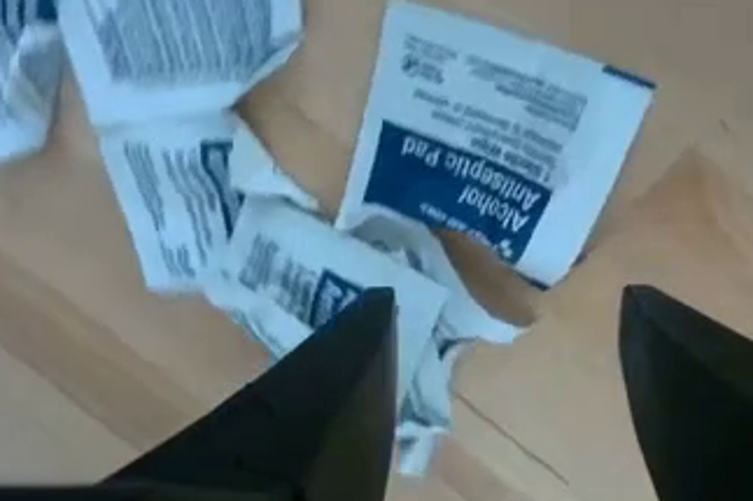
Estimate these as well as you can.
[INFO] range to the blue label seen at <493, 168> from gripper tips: 4.3 centimetres
